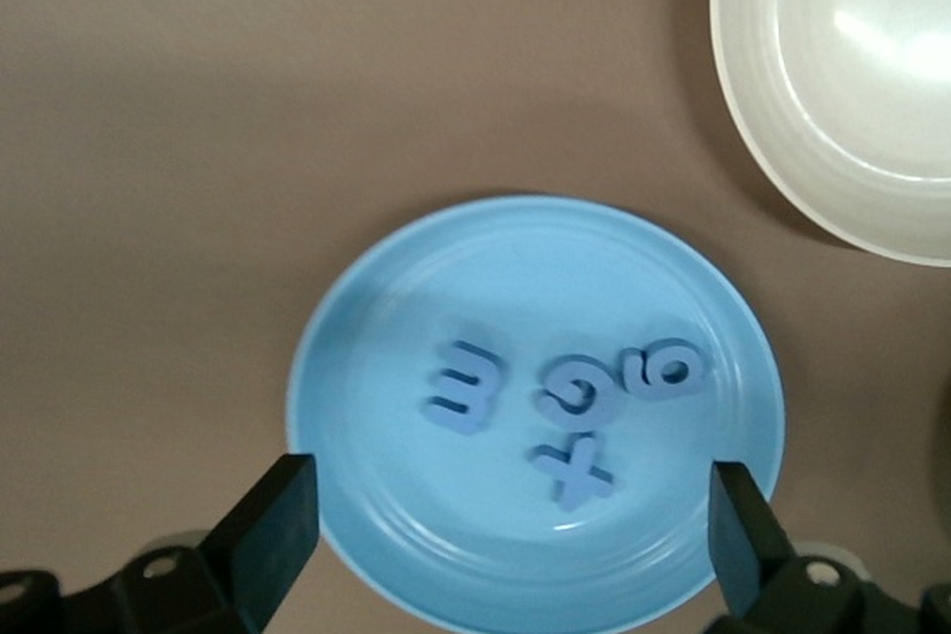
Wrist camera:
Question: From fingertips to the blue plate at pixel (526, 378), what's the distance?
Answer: My estimate: 11.8 centimetres.

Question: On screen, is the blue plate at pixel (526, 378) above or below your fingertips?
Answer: In the image, the blue plate at pixel (526, 378) is above the fingertips.

